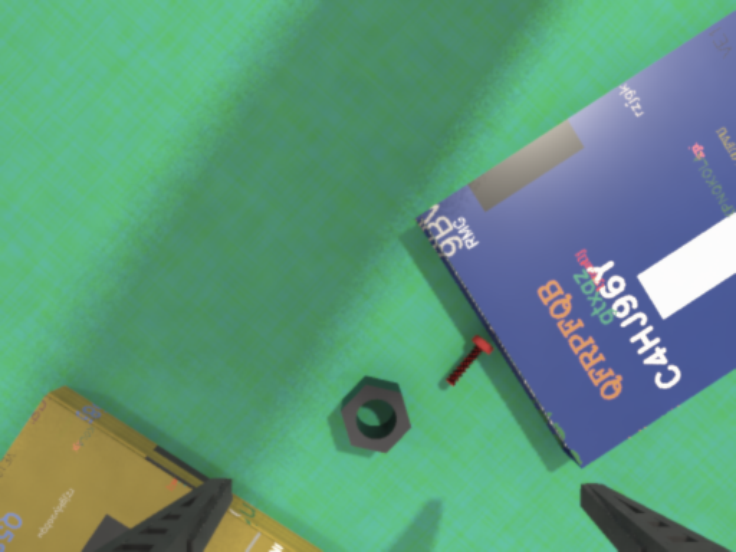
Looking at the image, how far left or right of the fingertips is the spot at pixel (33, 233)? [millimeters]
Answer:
Close to 151 mm to the left.
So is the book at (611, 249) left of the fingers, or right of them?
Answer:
It's right for the book at (611, 249).
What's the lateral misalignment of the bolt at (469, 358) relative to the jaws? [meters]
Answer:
For the bolt at (469, 358): 0.032 m to the right.
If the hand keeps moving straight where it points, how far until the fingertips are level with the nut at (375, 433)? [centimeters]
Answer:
5.9 cm.
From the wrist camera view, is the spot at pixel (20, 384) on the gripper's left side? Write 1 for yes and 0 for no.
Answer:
1
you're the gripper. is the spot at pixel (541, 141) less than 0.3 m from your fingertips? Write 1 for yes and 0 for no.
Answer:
1
